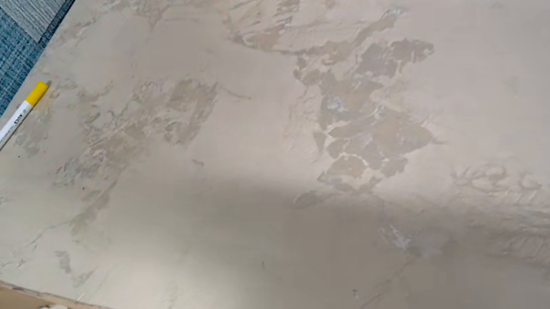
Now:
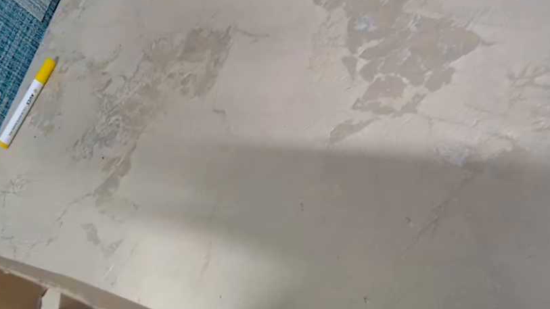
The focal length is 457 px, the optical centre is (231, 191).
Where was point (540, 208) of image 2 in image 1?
[465, 297]
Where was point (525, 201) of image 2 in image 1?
[454, 290]
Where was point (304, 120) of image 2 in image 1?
[274, 184]
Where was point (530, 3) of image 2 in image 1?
[475, 113]
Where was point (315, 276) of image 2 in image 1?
out of view
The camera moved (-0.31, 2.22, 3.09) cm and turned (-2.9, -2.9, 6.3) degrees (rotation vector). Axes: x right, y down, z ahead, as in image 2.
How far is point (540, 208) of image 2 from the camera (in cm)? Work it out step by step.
Match in image 1: (465, 297)
Lens distortion: small, but non-square pixels can throw off triangulation
Depth by eye ≈ 25.2 cm
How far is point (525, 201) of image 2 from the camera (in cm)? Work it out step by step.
Match in image 1: (454, 290)
Lens distortion: small, but non-square pixels can throw off triangulation
Depth by eye ≈ 25.8 cm
